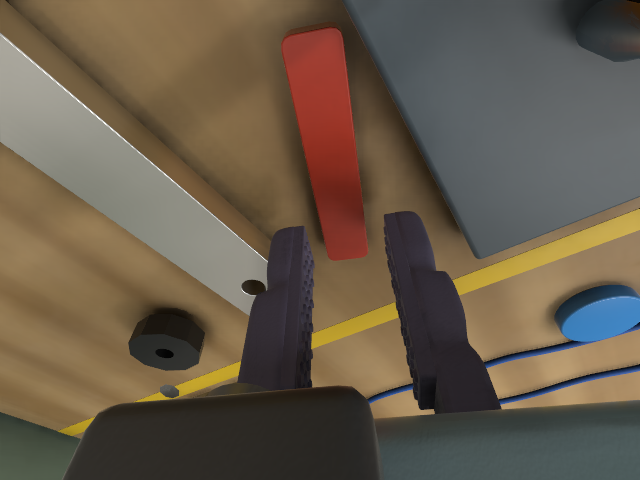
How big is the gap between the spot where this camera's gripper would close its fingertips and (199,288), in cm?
7.1

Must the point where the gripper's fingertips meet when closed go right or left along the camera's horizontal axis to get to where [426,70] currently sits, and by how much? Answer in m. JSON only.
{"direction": "right", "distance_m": 0.029}

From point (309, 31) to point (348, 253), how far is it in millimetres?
76

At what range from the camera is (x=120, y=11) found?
0.089 meters

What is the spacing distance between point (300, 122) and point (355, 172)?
24mm

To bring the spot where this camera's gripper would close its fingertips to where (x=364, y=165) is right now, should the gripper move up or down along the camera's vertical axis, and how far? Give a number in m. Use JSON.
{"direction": "up", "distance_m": 0.026}

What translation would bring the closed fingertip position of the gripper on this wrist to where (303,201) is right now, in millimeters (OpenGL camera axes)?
(-3, 15, -9)

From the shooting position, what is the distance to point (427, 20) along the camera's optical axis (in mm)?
78

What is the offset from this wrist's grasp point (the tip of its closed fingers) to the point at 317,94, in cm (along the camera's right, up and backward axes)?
(0.2, 4.1, 2.3)

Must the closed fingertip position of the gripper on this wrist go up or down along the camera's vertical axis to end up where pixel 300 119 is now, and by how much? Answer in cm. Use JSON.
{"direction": "up", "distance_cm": 3.5}

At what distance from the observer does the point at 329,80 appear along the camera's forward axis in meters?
0.093

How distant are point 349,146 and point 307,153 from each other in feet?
0.043

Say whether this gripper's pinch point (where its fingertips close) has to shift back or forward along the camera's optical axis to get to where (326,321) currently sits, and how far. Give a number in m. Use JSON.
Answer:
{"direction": "forward", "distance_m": 0.059}

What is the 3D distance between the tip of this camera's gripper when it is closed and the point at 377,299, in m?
0.062

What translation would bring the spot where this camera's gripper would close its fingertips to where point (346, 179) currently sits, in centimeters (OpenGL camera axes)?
(1.2, 2.0, 0.6)

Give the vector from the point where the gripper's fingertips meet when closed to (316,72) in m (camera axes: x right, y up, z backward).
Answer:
(0.002, 0.045, 0.027)

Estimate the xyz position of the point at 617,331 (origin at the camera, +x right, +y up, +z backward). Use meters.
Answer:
(0.145, -0.044, -0.169)

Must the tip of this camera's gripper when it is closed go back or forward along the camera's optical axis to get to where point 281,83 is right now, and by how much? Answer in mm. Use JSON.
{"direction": "back", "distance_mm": 18}

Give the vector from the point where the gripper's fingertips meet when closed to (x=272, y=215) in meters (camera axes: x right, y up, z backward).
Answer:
(-0.015, 0.010, -0.014)

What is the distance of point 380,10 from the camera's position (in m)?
0.077
